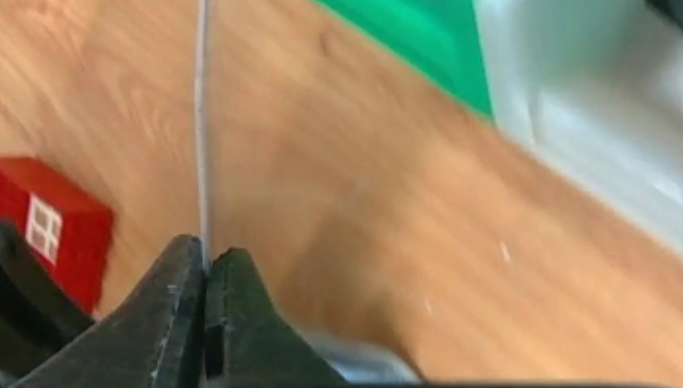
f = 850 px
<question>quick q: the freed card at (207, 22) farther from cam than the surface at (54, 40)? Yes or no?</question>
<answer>No</answer>
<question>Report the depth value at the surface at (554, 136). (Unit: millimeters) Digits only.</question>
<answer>248</answer>
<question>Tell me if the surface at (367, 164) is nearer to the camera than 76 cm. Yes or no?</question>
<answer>Yes</answer>
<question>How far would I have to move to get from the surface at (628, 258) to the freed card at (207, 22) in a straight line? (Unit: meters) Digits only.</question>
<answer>0.223</answer>
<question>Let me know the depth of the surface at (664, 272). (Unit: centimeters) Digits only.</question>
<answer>27.3</answer>
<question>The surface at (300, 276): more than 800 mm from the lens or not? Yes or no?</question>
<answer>No</answer>
